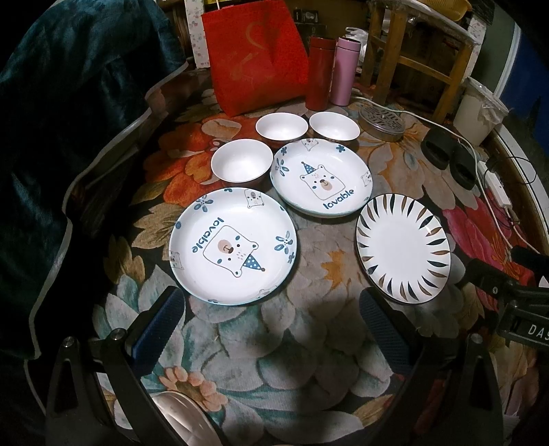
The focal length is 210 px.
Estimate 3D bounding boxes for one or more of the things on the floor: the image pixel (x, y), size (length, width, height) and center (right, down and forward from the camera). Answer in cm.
1. white oval patterned plate: [235, 246]; [18.5, 17.5, 2.9]; [-6.4, 3.1, 30.9] cm
2. white oval patterned plate: [403, 249]; [19.4, 19.1, 2.3]; [22.7, 4.0, 30.9] cm

